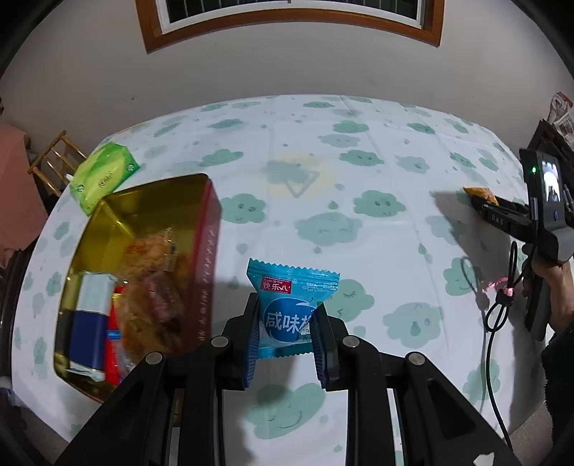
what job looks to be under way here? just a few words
sorting packets into a box
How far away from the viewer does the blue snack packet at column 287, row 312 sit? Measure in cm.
around 9.9 cm
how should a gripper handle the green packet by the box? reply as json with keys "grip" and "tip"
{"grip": "gentle pinch across the sides", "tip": "don't squeeze hard, the wrapper looks soft and could crumple"}
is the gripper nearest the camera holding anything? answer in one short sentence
yes, it's holding a shiny blue packet between its black fingers.
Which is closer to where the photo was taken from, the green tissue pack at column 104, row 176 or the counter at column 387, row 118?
the green tissue pack
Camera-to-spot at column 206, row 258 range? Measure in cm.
around 18.9 cm
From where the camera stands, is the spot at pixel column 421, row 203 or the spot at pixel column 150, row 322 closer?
the spot at pixel column 150, row 322
